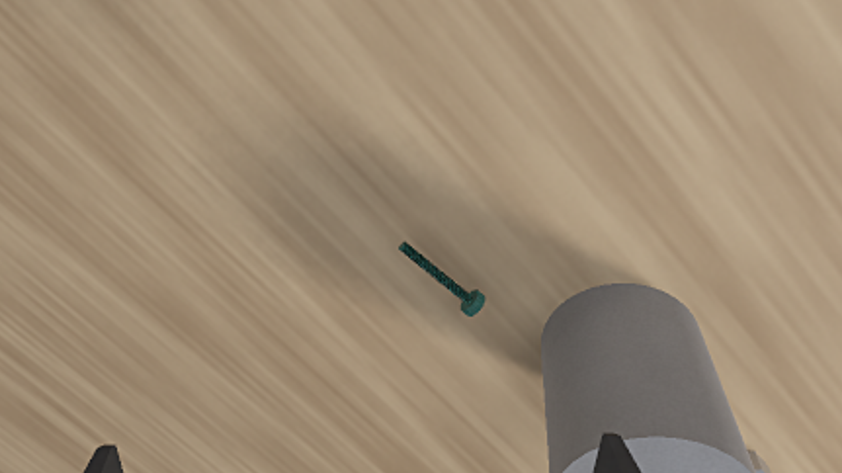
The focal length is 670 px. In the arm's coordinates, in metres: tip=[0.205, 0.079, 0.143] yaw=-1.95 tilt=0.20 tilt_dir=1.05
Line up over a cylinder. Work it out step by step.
Cylinder: at (661, 413)
Where the gripper would land: (415, 224)
Offset right in the image ≈ 0.055 m
Offset up in the image ≈ -0.011 m
Image right, in the arm's axes = (cos(yaw), sin(yaw)) = (cos(-1.95), sin(-1.95)) = (-0.370, -0.929)
Image up, in the arm's axes = (-sin(yaw), cos(yaw)) = (0.929, -0.370)
Move = offset right · image right + offset up · image up = 0.055 · (-0.370, -0.929) + (-0.011) · (0.929, -0.370) = (-0.031, -0.047) m
Goal = tip + move = (0.205, 0.079) + (-0.031, -0.047) = (0.174, 0.032) m
Length of the move = √((-0.031)² + (-0.047)²) = 0.056 m
Lined up before moving (within 0.02 m)? 0.056 ≥ 0.02, so no
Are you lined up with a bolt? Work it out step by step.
Bolt: at (467, 298)
Where the gripper would land: (415, 224)
Offset right in the image ≈ 0.015 m
Offset up in the image ≈ -0.019 m
Image right, in the arm's axes = (cos(yaw), sin(yaw)) = (cos(-1.95), sin(-1.95)) = (-0.370, -0.929)
Image up, in the arm's axes = (-sin(yaw), cos(yaw)) = (0.929, -0.370)
Move = offset right · image right + offset up · image up = 0.015 · (-0.370, -0.929) + (-0.019) · (0.929, -0.370) = (-0.023, -0.007) m
Goal = tip + move = (0.205, 0.079) + (-0.023, -0.007) = (0.182, 0.072) m
Length of the move = √((-0.023)² + (-0.007)²) = 0.024 m
Lined up (within 0.02 m)? 0.024 ≥ 0.02, so no
